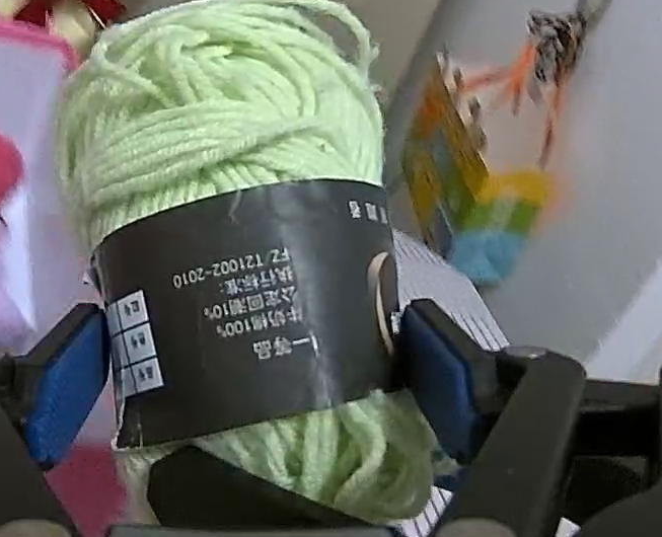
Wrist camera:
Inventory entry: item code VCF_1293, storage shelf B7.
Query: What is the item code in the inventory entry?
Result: VCF_1293
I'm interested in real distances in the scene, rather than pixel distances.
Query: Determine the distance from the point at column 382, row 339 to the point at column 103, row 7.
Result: They're about 0.820 m apart.
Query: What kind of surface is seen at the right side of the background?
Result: A plain, light grey surface
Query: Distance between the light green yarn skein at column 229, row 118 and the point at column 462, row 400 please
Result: 0.066 m
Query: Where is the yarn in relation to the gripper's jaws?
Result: The yarn is between the gripper's two blue-padded jaws.
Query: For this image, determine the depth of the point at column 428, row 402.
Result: Around 0.131 m.
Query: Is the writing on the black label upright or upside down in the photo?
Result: The writing on the label appears upside down.
